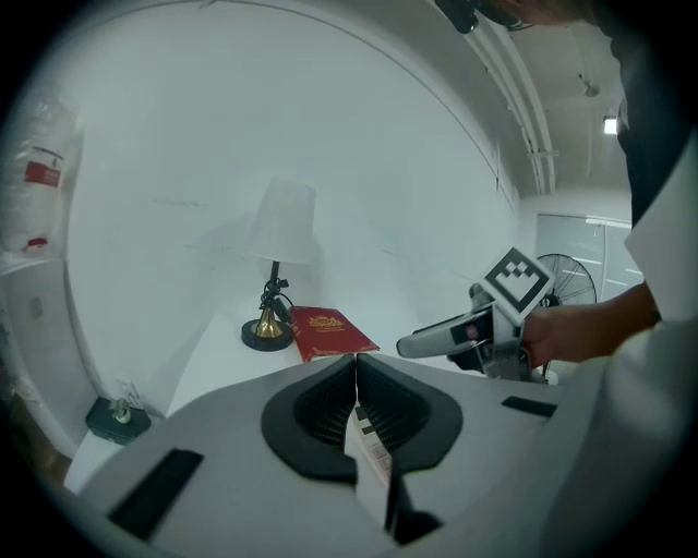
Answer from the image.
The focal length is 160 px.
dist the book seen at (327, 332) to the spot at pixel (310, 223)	10.8 inches
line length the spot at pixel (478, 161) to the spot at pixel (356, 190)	48.1 inches
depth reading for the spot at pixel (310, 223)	13.9 inches
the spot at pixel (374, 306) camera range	26.8 inches
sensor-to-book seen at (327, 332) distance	16.4 inches
